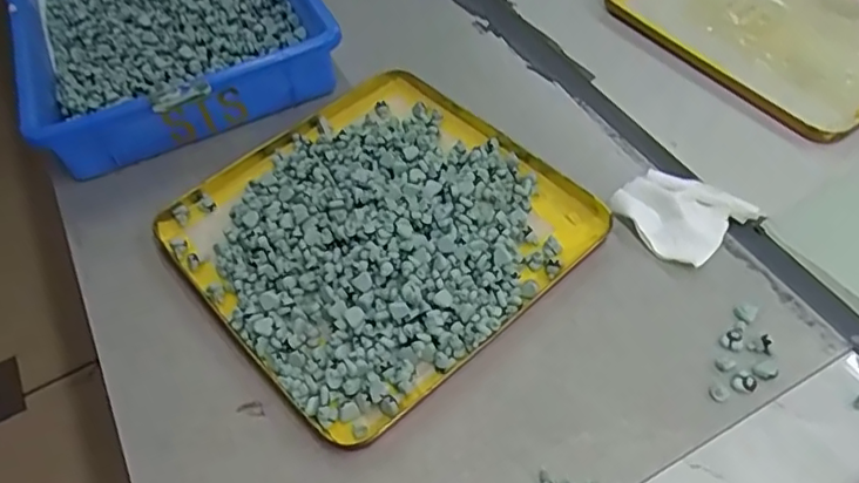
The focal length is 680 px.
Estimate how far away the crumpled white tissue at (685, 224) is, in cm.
45.9
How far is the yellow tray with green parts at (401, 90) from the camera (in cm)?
46.6
